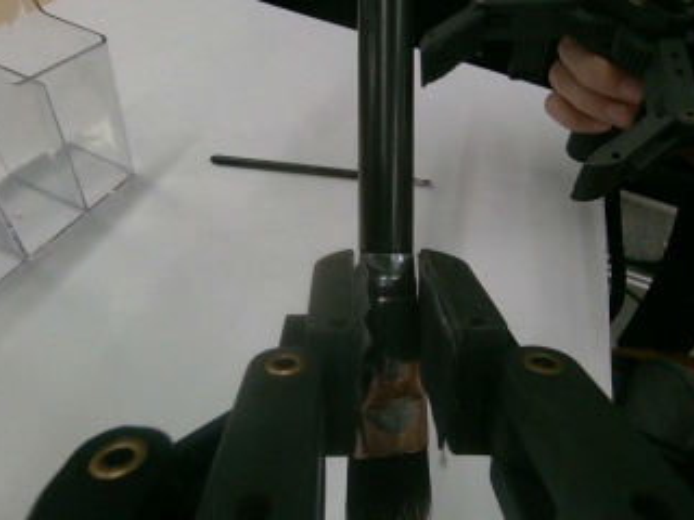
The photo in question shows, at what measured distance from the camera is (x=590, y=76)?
0.743 ft

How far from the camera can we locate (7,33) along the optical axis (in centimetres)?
23.0

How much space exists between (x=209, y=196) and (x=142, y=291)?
7.8 centimetres

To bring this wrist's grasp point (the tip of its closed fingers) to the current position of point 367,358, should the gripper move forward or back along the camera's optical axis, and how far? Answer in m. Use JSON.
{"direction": "back", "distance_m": 0.024}

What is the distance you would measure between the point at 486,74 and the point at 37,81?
1.255ft

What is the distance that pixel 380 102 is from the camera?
84 millimetres

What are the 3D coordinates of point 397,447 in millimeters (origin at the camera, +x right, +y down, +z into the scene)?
(10, 35, 88)

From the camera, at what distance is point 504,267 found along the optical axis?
0.291 meters

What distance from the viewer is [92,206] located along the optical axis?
0.264m

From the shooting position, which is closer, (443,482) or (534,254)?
(443,482)

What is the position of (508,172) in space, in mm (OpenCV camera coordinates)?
(122, -66, 355)

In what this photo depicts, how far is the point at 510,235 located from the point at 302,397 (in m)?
0.275

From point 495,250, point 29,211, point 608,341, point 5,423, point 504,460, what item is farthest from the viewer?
point 495,250

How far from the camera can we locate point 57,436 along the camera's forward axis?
0.187 meters

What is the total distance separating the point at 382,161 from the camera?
82 mm

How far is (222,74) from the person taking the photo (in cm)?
37.7

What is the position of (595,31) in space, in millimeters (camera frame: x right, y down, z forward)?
(114, -105, 215)

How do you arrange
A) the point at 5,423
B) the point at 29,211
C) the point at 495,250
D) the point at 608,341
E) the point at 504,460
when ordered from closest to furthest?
the point at 504,460
the point at 5,423
the point at 29,211
the point at 608,341
the point at 495,250

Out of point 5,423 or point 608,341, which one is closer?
point 5,423

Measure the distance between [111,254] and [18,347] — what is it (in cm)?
6.2

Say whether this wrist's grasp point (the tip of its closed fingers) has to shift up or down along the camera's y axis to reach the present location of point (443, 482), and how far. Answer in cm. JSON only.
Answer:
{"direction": "down", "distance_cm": 8.9}

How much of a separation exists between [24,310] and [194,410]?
0.096 metres

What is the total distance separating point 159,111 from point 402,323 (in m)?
0.306

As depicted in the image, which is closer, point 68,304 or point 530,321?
point 68,304

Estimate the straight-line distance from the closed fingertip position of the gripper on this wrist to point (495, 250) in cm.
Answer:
20.5

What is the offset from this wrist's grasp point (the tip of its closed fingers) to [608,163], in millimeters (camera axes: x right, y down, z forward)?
(85, -41, 57)

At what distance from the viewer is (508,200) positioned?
1.095 ft
